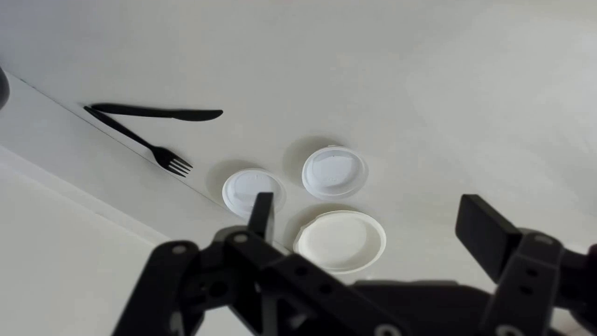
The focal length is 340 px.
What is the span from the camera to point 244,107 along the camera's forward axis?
431 millimetres

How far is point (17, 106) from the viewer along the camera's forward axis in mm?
422

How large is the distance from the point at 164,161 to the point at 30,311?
50.6cm

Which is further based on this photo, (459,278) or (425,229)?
(459,278)

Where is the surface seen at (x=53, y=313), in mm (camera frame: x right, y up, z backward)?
(-493, -286, -683)

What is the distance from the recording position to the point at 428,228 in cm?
55.1

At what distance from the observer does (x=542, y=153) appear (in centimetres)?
46.5

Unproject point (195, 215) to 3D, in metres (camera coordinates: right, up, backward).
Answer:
(-0.164, -0.071, -0.532)

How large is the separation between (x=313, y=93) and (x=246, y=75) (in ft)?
0.272

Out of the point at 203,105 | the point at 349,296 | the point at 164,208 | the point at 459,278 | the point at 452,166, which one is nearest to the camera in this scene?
the point at 349,296

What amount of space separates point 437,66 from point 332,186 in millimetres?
210

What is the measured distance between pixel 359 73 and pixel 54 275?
633mm

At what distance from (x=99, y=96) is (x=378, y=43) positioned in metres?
0.342

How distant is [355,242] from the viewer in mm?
571

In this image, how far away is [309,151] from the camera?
46.9 cm

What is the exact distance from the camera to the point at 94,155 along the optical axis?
0.466m

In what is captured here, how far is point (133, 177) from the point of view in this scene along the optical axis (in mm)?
491

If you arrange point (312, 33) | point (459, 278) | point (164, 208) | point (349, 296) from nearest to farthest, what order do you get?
point (349, 296) < point (312, 33) < point (164, 208) < point (459, 278)

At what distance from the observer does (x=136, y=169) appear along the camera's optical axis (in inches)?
19.00

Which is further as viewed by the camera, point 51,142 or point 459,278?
point 459,278

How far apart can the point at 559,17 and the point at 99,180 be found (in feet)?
1.992

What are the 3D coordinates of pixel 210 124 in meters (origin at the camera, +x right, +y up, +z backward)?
(-0.117, 0.059, -0.445)

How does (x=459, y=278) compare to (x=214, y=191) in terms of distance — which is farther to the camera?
(x=459, y=278)
